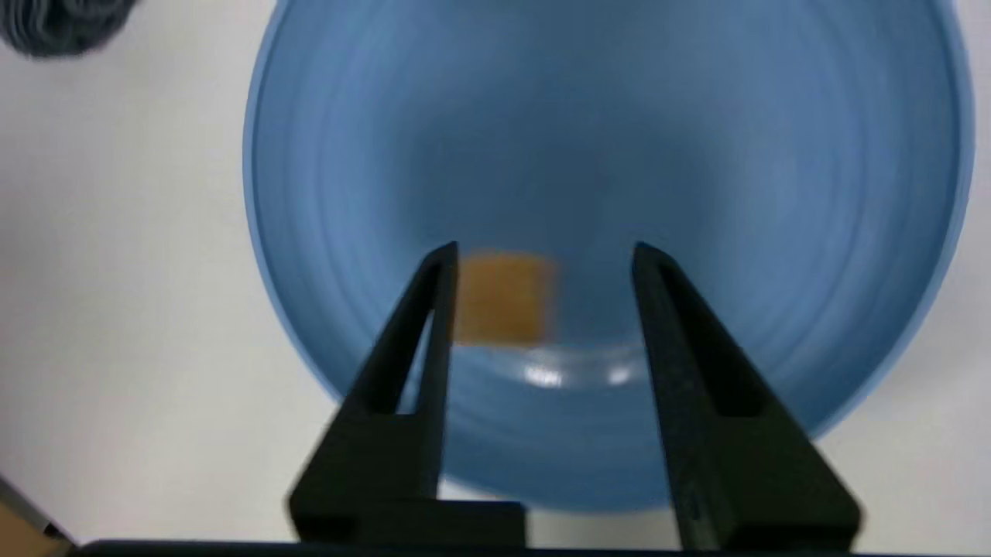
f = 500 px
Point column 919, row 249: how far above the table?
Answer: 2.1 centimeters
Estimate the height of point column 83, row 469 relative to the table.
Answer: 0.0 centimeters
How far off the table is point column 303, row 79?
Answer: 1.6 centimeters
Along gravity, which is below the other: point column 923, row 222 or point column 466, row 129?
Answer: point column 466, row 129
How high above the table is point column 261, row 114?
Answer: 2.1 centimeters
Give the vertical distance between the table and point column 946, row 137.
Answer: 2.4 centimeters
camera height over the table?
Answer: 17.0 centimeters
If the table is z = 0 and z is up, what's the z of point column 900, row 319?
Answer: 2.3 centimeters
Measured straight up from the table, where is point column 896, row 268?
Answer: 1.8 centimeters
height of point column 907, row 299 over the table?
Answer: 2.3 centimeters
